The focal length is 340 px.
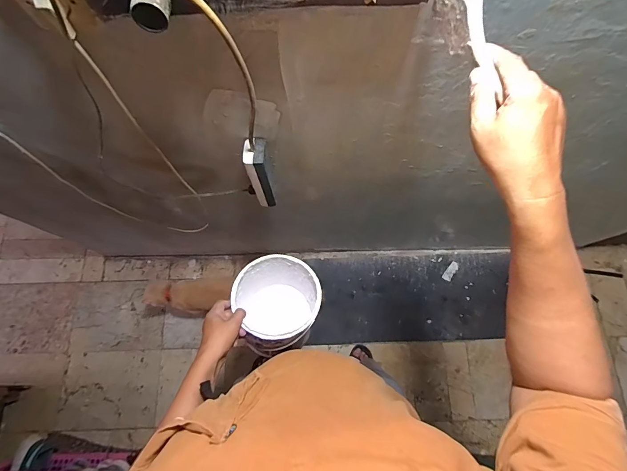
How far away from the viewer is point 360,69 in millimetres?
514

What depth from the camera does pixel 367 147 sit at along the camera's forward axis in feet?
2.380

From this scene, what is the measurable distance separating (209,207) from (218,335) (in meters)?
0.551

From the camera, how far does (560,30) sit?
454 mm

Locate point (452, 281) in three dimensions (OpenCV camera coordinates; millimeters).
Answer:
(637, 209, 1554)

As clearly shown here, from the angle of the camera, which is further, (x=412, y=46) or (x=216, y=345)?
(x=216, y=345)

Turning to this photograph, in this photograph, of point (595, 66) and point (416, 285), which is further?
point (416, 285)

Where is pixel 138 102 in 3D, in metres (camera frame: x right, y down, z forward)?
(-0.278, -0.212, 0.541)

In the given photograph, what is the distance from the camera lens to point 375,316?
1.535 meters

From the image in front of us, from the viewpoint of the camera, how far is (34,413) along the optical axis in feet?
5.138

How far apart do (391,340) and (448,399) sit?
1.087ft

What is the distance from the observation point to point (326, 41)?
1.540 feet

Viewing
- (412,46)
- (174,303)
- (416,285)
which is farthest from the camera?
(416,285)

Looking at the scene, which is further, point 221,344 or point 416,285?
point 416,285

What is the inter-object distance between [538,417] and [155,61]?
24.59 inches

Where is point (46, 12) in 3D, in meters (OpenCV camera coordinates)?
(-0.310, -0.259, 0.395)

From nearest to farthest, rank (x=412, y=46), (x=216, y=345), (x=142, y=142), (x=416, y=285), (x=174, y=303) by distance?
(x=412, y=46), (x=216, y=345), (x=142, y=142), (x=174, y=303), (x=416, y=285)

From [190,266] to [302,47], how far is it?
54.27 inches

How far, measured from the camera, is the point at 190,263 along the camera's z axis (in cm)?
165.7

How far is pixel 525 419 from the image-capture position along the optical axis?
313 millimetres

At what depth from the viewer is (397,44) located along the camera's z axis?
0.470m

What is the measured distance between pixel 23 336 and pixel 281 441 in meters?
2.060

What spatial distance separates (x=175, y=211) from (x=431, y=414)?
1311mm
